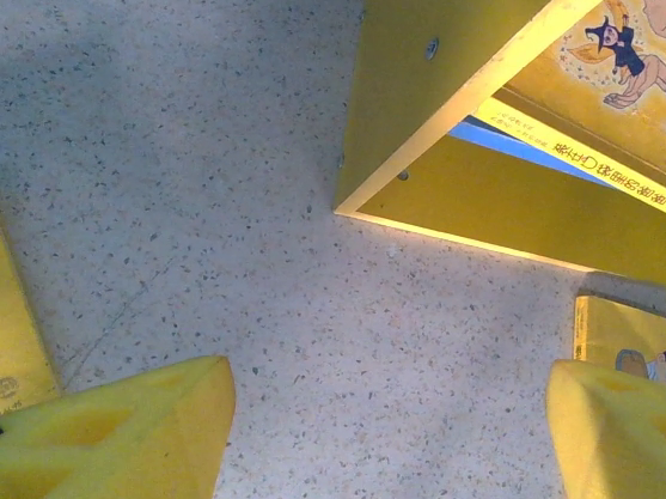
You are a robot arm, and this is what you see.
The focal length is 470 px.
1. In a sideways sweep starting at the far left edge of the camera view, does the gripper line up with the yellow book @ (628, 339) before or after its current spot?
After
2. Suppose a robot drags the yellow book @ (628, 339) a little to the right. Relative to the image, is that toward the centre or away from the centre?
Away from the centre
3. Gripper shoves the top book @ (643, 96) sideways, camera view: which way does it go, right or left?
Right
